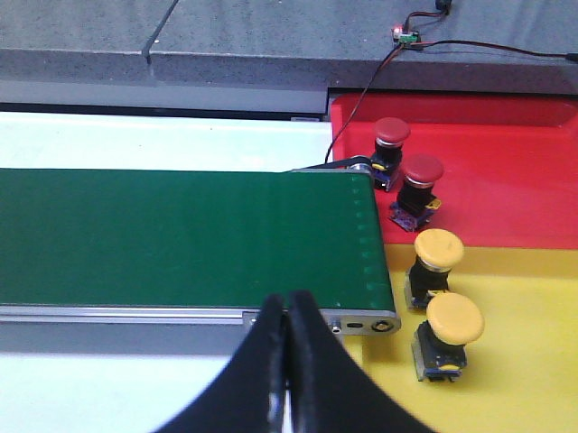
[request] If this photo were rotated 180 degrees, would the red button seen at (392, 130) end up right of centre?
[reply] no
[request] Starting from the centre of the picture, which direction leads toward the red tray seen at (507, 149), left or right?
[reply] right
